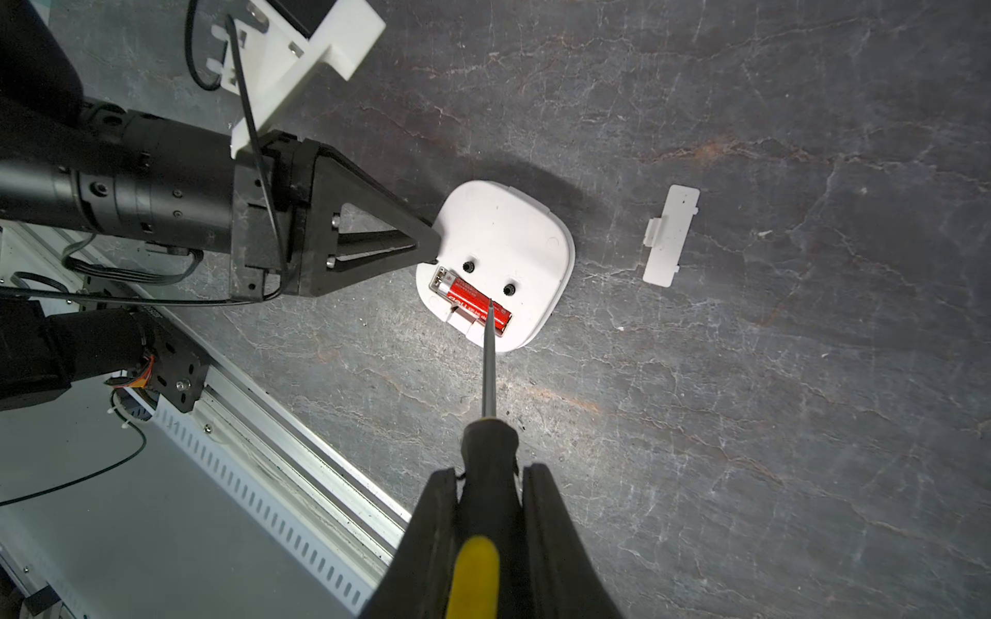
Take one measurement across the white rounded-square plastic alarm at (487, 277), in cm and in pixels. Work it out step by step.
Real span: about 9.4 cm
Endpoints: (460, 331), (529, 196)
Span in the image = sqrt((529 - 460)^2 + (331 - 196)^2) = 152 px
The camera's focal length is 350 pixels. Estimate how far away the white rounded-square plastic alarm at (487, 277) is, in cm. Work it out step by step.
Depth = focal length * real span / span in the image = 350 * 9.4 / 152 = 21.6 cm
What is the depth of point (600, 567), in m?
0.256
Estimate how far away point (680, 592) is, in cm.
24.1
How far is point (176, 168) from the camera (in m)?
0.158
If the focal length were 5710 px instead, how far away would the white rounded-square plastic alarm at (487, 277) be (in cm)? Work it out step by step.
Depth = focal length * real span / span in the image = 5710 * 9.4 / 152 = 353.1 cm
